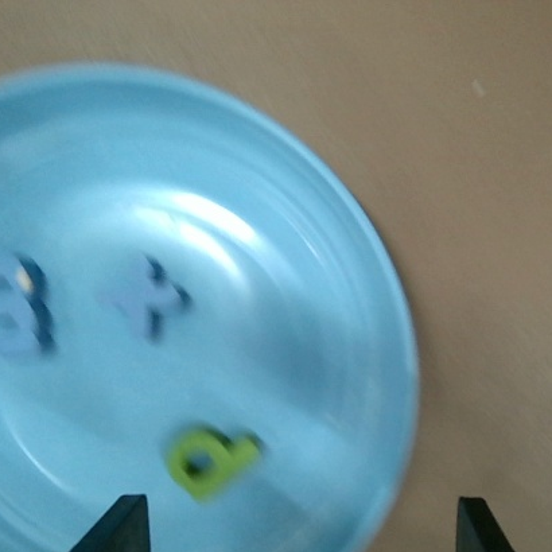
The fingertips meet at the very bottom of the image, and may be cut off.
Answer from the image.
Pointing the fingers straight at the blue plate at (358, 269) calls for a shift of 0.7 inches to the right and 3.2 inches up.
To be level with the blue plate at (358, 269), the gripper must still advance 0.7 inches.
